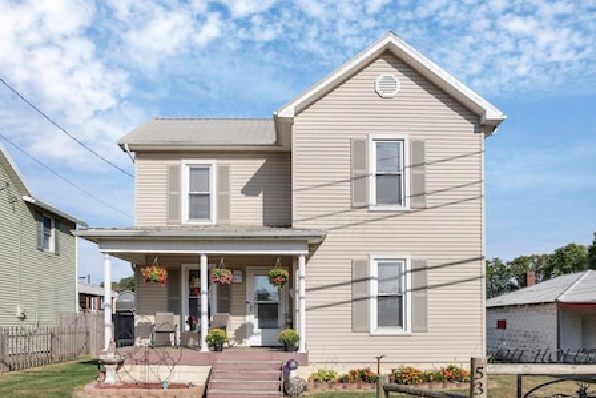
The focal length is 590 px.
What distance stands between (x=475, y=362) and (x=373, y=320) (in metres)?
7.33

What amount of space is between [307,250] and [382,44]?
5195 mm

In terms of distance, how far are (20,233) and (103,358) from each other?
34.6 feet

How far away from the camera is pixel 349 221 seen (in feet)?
46.1

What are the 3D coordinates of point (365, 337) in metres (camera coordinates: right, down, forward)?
(1.58, 3.25, 13.64)

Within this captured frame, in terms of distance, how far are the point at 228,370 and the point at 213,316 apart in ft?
7.38

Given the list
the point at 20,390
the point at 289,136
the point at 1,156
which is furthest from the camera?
the point at 1,156

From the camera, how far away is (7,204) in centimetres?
2015

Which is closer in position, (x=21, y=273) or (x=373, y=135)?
(x=373, y=135)

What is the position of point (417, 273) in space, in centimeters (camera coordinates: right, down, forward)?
(283, 177, 1387)

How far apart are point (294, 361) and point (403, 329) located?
2935mm

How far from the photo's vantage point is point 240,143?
50.9 feet

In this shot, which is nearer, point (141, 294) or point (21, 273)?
point (141, 294)

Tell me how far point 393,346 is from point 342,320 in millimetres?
1338

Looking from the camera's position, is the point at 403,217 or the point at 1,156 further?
the point at 1,156

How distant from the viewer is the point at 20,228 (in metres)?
20.9

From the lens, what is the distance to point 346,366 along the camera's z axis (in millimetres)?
13556

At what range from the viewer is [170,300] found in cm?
1544

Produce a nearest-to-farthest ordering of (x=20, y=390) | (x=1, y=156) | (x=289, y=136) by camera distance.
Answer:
(x=20, y=390) → (x=289, y=136) → (x=1, y=156)

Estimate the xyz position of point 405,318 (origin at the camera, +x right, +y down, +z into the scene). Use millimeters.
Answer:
(2528, 2823, 13710)

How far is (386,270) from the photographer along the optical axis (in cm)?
1397

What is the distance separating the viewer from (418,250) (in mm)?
13949

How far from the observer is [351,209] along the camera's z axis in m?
14.1
